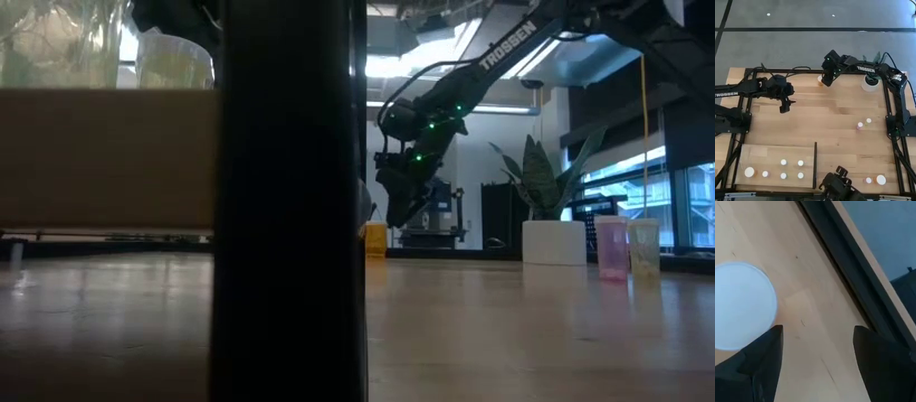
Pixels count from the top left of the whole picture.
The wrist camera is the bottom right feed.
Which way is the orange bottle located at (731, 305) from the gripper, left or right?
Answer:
left
